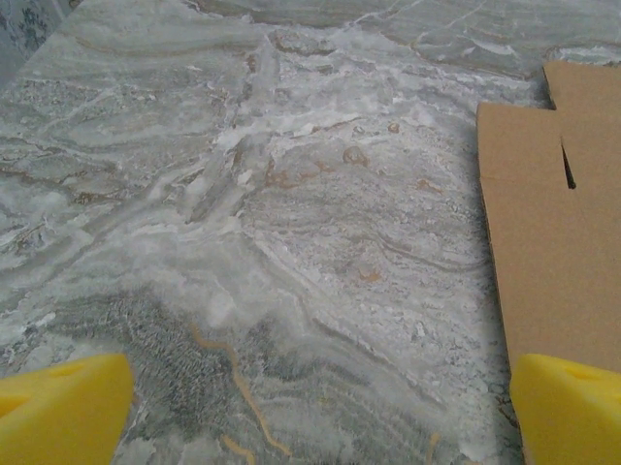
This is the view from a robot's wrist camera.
Robot, how far forward along the gripper's pointing direction is the cardboard @ column 550, row 162 from your fingertips? Use a full sentence. The axial distance from the jaws to the cardboard @ column 550, row 162 is 12.7 centimeters.
Measure the sideways offset of the cardboard @ column 550, row 162 from the jaws. Use a full sentence. The side offset from the fingertips to the cardboard @ column 550, row 162 works out to 12.0 centimeters to the right.
State the up/down offset of the cardboard @ column 550, row 162 from the gripper's pointing line in the gripper frame. Use a full sentence. The up/down offset of the cardboard @ column 550, row 162 from the tool axis, in the gripper's own frame, is 2.0 centimeters up.
